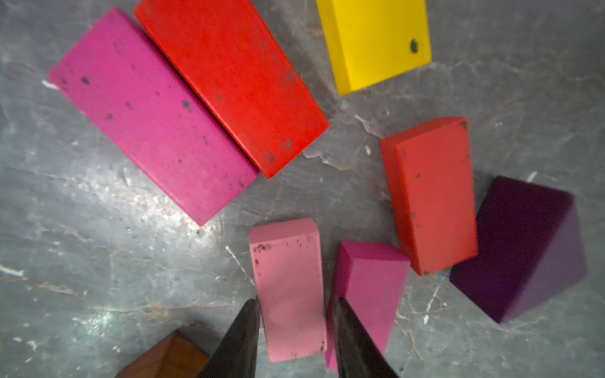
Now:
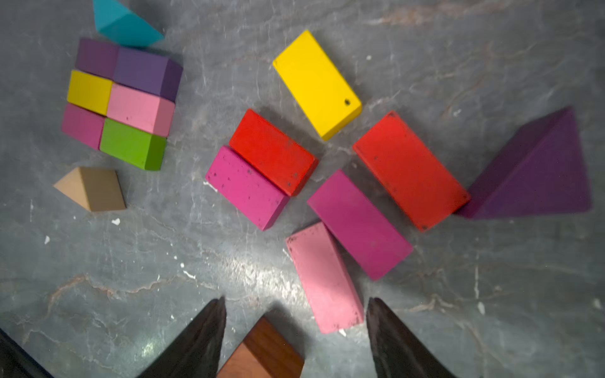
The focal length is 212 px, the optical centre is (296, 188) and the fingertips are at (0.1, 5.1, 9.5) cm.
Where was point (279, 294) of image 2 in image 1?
[209, 305]
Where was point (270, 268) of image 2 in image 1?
[198, 271]
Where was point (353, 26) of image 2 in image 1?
out of view
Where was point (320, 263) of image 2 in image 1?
[297, 285]
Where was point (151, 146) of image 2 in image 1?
out of view
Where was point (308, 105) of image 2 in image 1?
[351, 18]
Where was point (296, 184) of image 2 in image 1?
[283, 160]
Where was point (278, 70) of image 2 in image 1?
out of view
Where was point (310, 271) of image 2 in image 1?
[280, 293]
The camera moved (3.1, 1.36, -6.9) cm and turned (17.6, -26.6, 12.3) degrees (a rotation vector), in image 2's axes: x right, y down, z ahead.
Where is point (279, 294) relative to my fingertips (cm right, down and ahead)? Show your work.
In image 1: (209, 305)
Lens distortion: small
Without the rotation = (209, 305) rotated by (-17.6, 26.6, -12.3) degrees = (343, 409)
Shift in y = 409 - 294 = 115 px
Pixels from centre = 409 - 188 = 221 px
Depth = (focal length * move down - pixels from centre * move ahead) / shift = (212 * 1.36 - 221 * (-6.9)) / 115 = (288.32 - (-1524.9)) / 115 = 1813.22 / 115 = 15.8 cm
Right of the camera ~ -1.2 cm
Down from the camera ~ 7.3 cm
Offset = (right, down, depth) - fingertips = (-1.2, 7.3, 15.8) - (0.1, 5.1, 9.5) = (-1.3, 2.2, 6.3) cm
Between the fingers? no
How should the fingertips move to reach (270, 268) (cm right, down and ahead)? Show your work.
In image 1: (198, 271)
Lens distortion: small
Without the rotation = (198, 271) rotated by (-17.6, 26.6, -12.3) degrees = (324, 359)
Shift in y = 359 - 268 = 91 px
Pixels from centre = 359 - 188 = 171 px
Depth = (focal length * move down - pixels from centre * move ahead) / shift = (212 * 1.36 - 171 * (-6.9)) / 91 = (288.32 - (-1179.9)) / 91 = 1468.22 / 91 = 16.1 cm
Right of the camera ~ -2.0 cm
Down from the camera ~ 5.7 cm
Offset = (right, down, depth) - fingertips = (-2.0, 5.7, 16.1) - (0.1, 5.1, 9.5) = (-2.1, 0.6, 6.6) cm
Between the fingers? no
